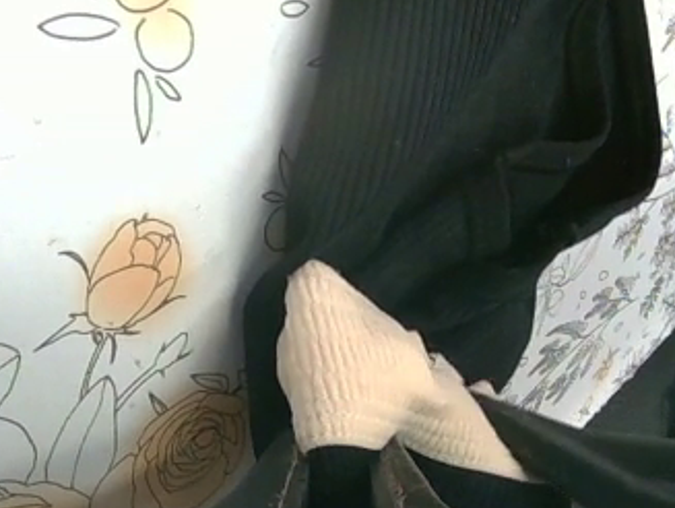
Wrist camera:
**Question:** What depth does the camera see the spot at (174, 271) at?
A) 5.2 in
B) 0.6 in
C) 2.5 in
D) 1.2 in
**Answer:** A

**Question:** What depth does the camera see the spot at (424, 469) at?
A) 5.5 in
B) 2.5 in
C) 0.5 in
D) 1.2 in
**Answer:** A

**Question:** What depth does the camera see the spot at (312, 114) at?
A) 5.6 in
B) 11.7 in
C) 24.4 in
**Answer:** A

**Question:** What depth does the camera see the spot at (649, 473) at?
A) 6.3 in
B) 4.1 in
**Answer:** A

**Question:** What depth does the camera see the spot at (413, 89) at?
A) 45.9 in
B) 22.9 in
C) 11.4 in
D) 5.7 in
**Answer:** D

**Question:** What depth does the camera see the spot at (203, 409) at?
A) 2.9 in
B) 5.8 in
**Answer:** B

